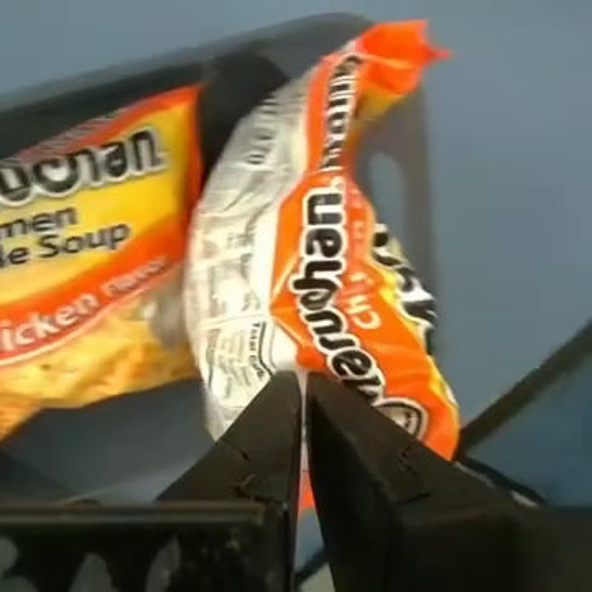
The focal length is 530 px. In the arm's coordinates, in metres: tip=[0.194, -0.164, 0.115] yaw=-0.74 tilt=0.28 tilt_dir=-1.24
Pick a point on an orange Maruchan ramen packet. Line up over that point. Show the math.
Orange Maruchan ramen packet: pixel (306, 296)
Going straight down, the gripper lands at: (205, 212)
Error right in the picture ~ 0.004 m
Error up in the picture ~ 0.017 m (as if seen from straight overhead; perspective puts the point's pixel below the landing spot)
Picture right, in the arm's axes = (cos(yaw), sin(yaw)) = (cos(-0.74), sin(-0.74)) = (0.738, -0.674)
Picture up, in the arm's axes = (-sin(yaw), cos(yaw)) = (0.674, 0.738)
Move = error right * picture right + error up * picture up = 0.004 * (0.738, -0.674) + 0.017 * (0.674, 0.738) = (0.014, 0.010) m
New position = tip + move = (0.194, -0.164) + (0.014, 0.010) = (0.208, -0.154) m
Distance to move = sqrt(0.014**2 + 0.010**2) = 0.017 m
Lined up before moving (within 0.02 m)? 0.017 < 0.02, so yes
